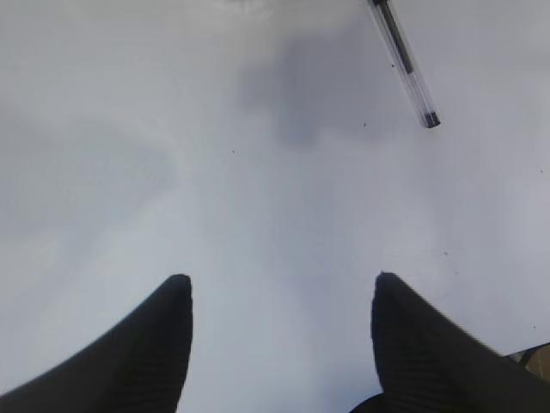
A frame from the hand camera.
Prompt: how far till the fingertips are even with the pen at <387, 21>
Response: about 18.2 cm

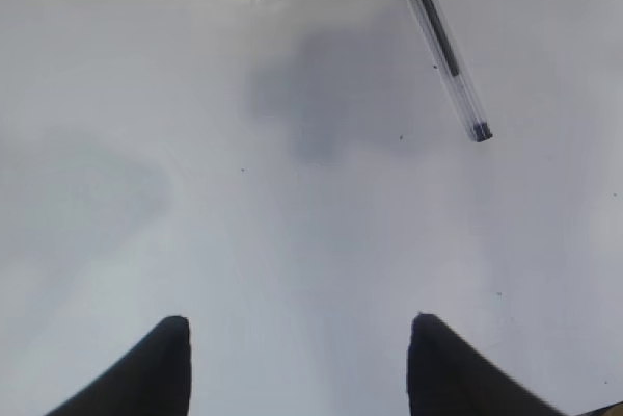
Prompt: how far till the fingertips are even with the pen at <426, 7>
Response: about 18.2 cm

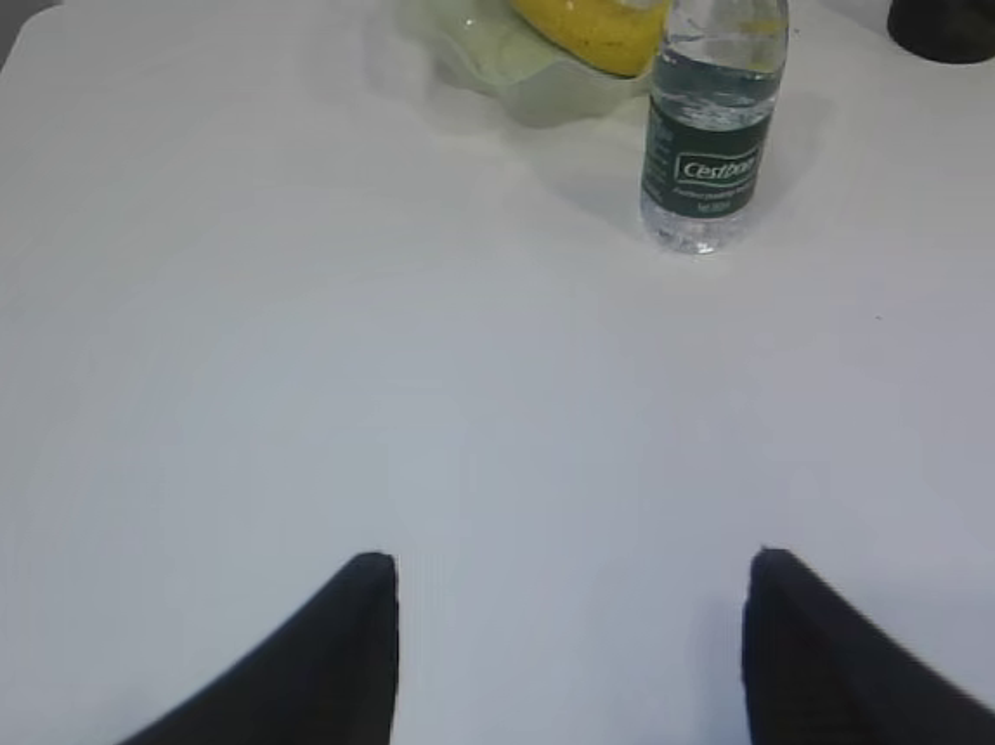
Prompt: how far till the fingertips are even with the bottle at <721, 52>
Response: about 29.8 cm

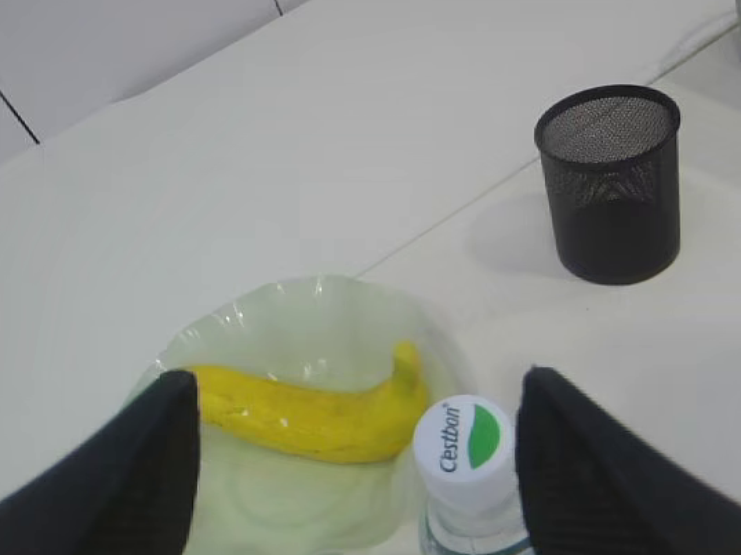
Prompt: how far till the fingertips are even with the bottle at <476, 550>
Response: about 6.5 cm

